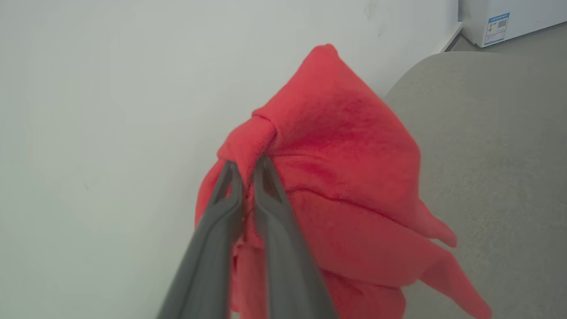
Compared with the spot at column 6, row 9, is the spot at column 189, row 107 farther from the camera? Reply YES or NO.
YES
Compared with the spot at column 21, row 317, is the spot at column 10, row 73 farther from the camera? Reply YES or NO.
NO
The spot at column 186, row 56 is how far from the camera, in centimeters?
Roughly 38.6cm
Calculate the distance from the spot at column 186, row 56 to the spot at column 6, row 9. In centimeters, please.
Roughly 21.8cm
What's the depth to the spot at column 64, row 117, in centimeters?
Roughly 32.4cm
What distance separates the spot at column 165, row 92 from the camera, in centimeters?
Roughly 39.1cm
